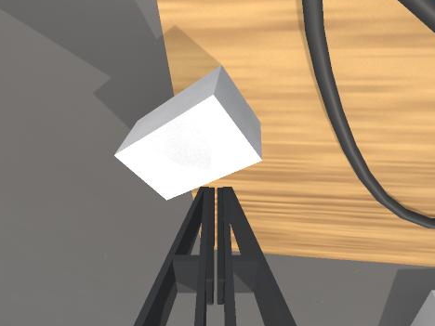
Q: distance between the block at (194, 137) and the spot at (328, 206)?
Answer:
10 centimetres
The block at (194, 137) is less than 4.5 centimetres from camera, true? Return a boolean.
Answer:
false
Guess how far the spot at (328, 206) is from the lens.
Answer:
14 centimetres
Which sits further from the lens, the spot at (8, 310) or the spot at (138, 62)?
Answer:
the spot at (8, 310)
